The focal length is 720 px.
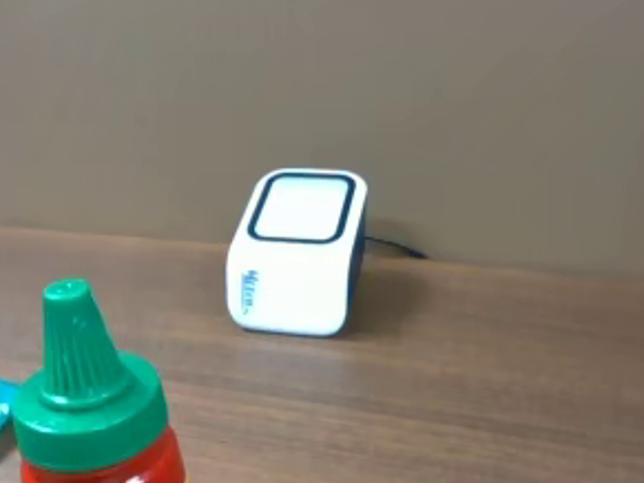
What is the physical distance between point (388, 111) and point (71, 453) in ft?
1.574

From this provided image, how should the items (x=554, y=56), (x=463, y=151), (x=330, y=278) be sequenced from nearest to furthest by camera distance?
(x=330, y=278) → (x=554, y=56) → (x=463, y=151)

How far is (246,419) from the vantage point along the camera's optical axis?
429 millimetres

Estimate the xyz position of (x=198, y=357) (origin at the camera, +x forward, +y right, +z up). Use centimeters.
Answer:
(49.8, -8.7, -8.2)

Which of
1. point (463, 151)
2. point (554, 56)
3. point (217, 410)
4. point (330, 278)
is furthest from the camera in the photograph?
point (463, 151)

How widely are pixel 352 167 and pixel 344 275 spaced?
160 mm

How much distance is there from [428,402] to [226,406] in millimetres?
125

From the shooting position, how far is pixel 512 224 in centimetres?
62.1

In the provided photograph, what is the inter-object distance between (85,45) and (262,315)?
31.9 centimetres

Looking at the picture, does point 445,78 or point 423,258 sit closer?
point 445,78

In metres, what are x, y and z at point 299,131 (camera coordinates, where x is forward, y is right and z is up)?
(0.637, -0.020, 0.095)

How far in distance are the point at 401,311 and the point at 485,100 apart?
0.183 meters

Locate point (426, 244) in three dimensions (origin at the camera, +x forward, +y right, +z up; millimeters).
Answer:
(648, 92, -4)

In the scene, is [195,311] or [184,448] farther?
[195,311]

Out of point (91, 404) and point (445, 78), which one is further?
point (445, 78)

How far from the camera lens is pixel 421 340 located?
516 mm

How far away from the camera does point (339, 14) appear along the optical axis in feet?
1.936

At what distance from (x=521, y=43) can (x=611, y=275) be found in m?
0.206

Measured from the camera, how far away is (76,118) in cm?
68.9

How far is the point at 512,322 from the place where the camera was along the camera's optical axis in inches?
21.18

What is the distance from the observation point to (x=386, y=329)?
0.534m

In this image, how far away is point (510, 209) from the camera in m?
0.616

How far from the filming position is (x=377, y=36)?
1.934 feet
